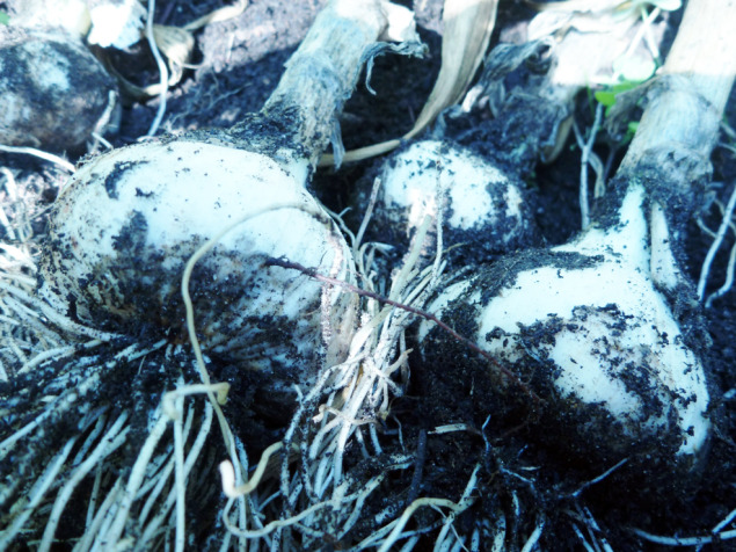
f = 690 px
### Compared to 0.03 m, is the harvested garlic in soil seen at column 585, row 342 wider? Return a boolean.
True

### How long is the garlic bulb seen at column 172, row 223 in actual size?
Roughly 0.05 m.

